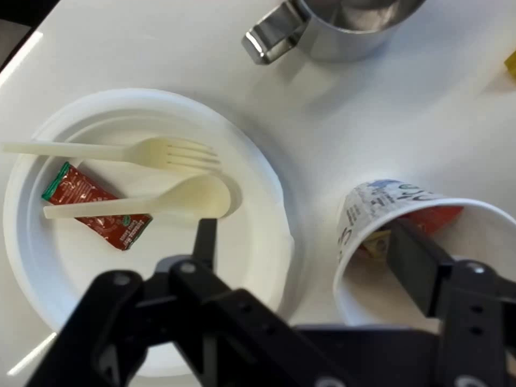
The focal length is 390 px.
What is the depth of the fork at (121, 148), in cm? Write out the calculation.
Real size ≈ 13.4 cm
Edge pixels: (30, 141), (217, 157)
Size in the image = sqrt((217 - 30)^2 + (157 - 141)^2) = 188 px
Depth = focal length * real size / size in the image = 390 * 13.4 / 188 = 27.8 cm
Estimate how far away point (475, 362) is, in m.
0.075
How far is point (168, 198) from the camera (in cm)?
29.5
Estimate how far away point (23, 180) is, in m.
0.295
